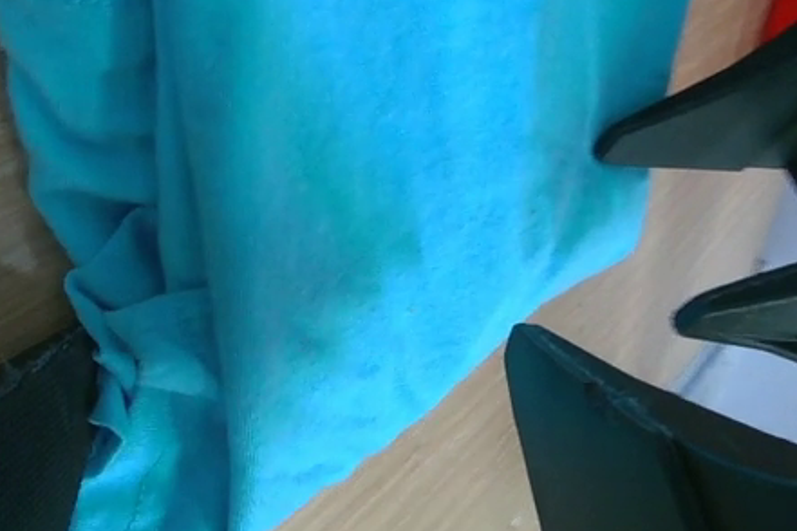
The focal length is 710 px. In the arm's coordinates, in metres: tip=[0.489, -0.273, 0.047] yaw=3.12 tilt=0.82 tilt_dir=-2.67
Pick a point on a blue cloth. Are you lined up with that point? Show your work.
Blue cloth: pixel (326, 47)
Spot straight below the gripper: (309, 327)
Offset right in the picture ~ 0.002 m
Offset up in the picture ~ 0.059 m
Picture right, in the arm's axes = (cos(yaw), sin(yaw)) = (cos(3.12), sin(3.12)) = (-1.000, 0.022)
Picture up, in the arm's axes = (-sin(yaw), cos(yaw)) = (-0.022, -1.000)
Move = offset right * picture right + offset up * picture up = 0.002 * (-1.000, 0.022) + 0.059 * (-0.022, -1.000) = (-0.003, -0.059) m
Target = tip + move = (0.489, -0.273) + (-0.003, -0.059) = (0.486, -0.332) m
Length of the move = sqrt((-0.003)**2 + (-0.059)**2) = 0.059 m
Lined up (within 0.02 m)? 0.059 >= 0.02, so no
